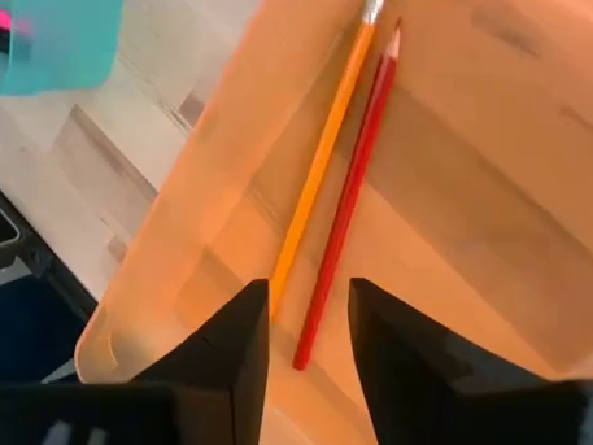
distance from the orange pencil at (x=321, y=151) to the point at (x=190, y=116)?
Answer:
8 centimeters.
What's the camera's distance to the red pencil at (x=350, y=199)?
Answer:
20 centimeters.
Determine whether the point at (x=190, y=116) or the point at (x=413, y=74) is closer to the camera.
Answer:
The point at (x=413, y=74).
